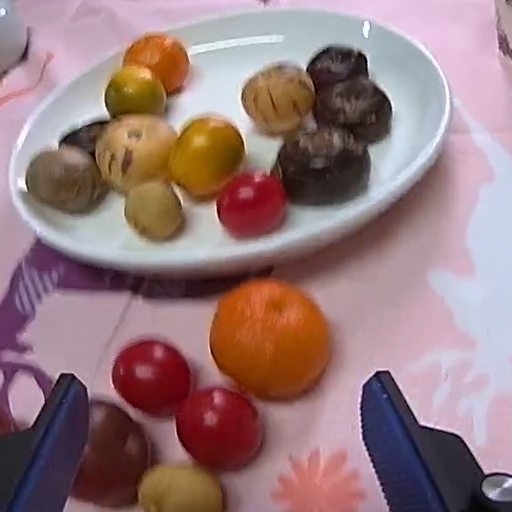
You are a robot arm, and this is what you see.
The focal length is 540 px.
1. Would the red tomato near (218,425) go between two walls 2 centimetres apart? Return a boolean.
false
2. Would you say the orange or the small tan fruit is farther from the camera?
the orange
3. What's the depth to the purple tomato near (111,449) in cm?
roughly 16.9 centimetres
